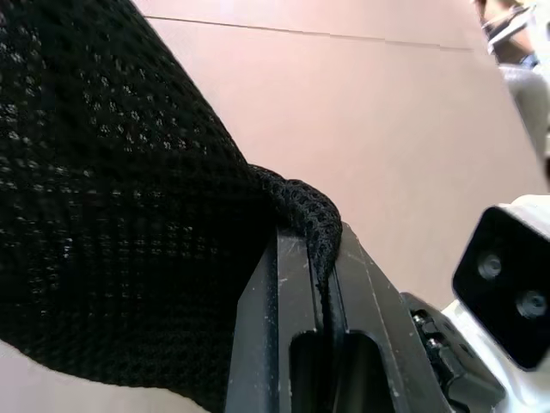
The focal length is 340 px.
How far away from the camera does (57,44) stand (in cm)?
6.2

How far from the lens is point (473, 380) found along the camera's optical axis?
0.373ft

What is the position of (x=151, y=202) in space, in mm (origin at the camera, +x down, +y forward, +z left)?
(-1, 73, 27)

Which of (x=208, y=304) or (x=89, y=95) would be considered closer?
(x=89, y=95)

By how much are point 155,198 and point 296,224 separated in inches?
1.23

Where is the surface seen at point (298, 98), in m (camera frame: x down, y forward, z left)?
(-0.085, 0.262, -0.018)

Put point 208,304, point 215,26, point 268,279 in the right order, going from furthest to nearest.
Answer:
1. point 215,26
2. point 208,304
3. point 268,279

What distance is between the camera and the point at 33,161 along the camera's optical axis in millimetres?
65

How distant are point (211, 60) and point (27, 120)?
0.590 feet

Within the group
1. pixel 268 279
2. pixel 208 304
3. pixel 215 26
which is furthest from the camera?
pixel 215 26

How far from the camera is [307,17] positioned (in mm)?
296

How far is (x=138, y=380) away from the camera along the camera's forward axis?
9.1 centimetres

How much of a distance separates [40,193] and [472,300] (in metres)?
0.133

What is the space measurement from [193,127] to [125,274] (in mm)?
38

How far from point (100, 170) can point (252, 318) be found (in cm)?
4.2

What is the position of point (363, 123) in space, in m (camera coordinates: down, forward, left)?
(-0.075, 0.301, -0.078)

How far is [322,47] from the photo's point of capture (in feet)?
0.977

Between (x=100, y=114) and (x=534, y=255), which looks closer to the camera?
(x=100, y=114)

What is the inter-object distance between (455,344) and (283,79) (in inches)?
8.26

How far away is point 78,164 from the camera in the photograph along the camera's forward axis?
6.7 cm

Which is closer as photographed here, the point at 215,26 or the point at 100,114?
the point at 100,114

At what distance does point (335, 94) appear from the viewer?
0.290 meters

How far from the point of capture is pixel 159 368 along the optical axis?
0.090 m
